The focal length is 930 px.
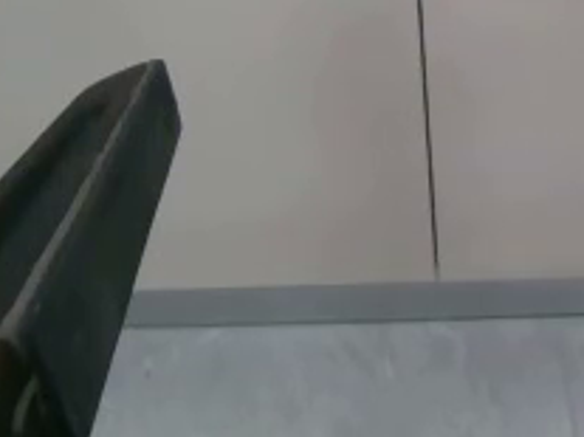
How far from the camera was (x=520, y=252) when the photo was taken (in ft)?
2.85

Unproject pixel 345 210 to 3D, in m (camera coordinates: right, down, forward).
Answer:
(0.051, -0.009, 0.850)

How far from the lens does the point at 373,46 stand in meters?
0.73

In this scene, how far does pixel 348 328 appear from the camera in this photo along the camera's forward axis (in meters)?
1.00

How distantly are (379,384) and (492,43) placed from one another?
40.0 centimetres

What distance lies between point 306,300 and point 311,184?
180 millimetres

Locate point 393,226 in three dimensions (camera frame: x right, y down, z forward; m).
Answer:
(0.096, 0.007, 0.860)

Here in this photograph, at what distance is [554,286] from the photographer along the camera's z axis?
93.8cm

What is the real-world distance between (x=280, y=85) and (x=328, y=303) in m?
0.29

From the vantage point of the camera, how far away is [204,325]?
102.7 cm

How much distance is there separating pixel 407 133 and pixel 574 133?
0.14m

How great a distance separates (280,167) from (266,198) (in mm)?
40

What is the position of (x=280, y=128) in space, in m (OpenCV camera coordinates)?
(-0.007, -0.077, 0.791)

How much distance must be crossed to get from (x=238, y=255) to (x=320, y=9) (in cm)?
28.2

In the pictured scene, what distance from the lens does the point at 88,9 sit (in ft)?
2.38

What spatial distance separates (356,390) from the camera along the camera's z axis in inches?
37.69

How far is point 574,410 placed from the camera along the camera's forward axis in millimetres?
898

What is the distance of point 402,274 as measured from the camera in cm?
90.3
